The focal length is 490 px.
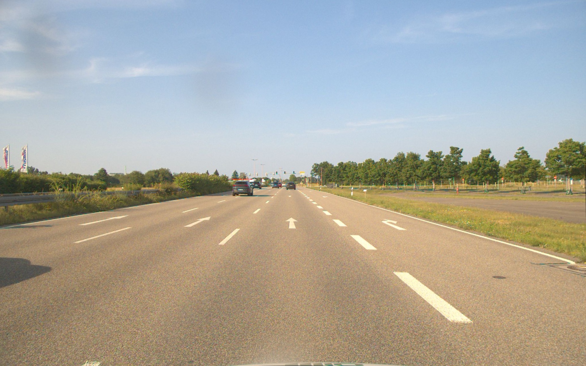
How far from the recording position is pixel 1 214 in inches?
709

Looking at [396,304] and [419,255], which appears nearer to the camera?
[396,304]

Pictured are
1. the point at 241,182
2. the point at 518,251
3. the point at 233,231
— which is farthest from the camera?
the point at 241,182

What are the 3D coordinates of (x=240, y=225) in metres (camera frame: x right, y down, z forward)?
(-2.01, 1.53, 17.21)

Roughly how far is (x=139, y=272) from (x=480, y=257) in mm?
6893

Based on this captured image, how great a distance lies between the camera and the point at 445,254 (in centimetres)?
1081

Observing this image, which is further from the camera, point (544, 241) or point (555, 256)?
point (544, 241)

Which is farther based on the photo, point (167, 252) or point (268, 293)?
point (167, 252)

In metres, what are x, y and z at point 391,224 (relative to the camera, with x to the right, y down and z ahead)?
(3.49, 1.58, 18.41)

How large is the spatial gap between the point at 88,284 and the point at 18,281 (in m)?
1.22

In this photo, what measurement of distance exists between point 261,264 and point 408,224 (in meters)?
10.4

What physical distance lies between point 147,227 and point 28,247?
516 cm

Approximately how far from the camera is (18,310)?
19.1 feet

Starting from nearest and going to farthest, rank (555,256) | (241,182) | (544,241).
(555,256) < (544,241) < (241,182)

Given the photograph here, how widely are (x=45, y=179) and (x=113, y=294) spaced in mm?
57659

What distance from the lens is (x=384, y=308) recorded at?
6.10 meters

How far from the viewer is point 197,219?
1980 centimetres

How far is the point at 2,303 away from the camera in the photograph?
20.1 feet

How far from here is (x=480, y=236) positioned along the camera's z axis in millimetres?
14259

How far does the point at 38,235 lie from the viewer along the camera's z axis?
13587 mm

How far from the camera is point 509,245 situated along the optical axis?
12406 mm

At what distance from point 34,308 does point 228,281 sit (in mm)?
2663

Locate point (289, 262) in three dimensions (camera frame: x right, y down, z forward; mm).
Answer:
(-164, 1534, 9584)
